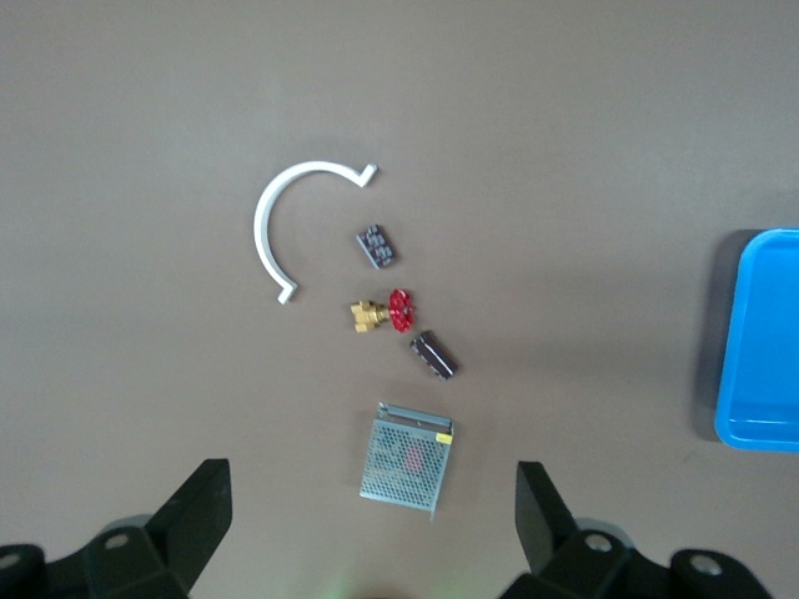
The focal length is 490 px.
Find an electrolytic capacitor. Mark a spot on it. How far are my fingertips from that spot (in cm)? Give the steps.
Where the fingertips would meet: pixel (373, 487), depth ≈ 16.4 cm
Electrolytic capacitor: pixel (432, 355), depth ≈ 59.3 cm
Ahead = object depth - fingertip depth = 59.3 - 16.4 = 42.9 cm
Right of the fingertips ≈ 4.6 cm
Down from the fingertips ≈ -0.1 cm
Distance = √(ahead² + right² + down²) = √(42.9² + 4.6² + (-0.1)²) = 43.1 cm
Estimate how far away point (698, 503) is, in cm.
62.7
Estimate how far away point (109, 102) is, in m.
0.586
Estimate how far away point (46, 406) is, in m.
0.674
